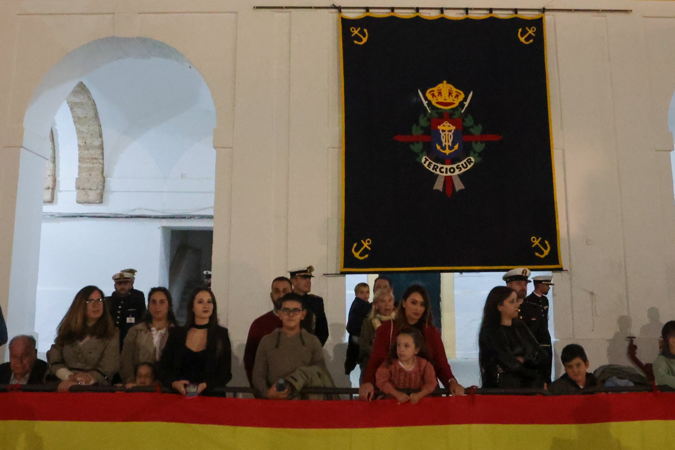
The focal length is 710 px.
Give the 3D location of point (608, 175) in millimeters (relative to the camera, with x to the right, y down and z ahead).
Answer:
(2687, -498, 7064)

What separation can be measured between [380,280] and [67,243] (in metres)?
7.36

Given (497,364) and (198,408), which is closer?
(198,408)

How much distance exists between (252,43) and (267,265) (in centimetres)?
228

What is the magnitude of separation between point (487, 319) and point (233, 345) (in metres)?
2.75

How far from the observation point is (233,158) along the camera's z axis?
6972 mm

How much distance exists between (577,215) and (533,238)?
19.9 inches

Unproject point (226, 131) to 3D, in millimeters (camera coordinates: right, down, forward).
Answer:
(-1120, -943, 7010)

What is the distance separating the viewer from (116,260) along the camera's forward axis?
36.3 ft

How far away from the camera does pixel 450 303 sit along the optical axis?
11.2 meters

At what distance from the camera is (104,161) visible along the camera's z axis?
1125 cm

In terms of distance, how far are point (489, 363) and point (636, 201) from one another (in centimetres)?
314

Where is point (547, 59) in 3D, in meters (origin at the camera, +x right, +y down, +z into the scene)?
(2.16, -1.71, 7.22)

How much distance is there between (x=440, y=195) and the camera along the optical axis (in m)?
6.95

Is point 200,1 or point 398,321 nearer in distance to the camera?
point 398,321

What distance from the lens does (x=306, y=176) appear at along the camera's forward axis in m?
6.96

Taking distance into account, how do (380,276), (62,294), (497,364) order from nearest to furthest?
1. (497,364)
2. (380,276)
3. (62,294)

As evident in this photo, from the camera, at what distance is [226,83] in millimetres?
7097

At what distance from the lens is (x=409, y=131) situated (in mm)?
7053

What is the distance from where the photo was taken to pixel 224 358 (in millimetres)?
4525

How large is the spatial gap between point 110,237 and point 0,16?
4637 millimetres

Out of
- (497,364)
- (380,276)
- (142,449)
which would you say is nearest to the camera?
(142,449)
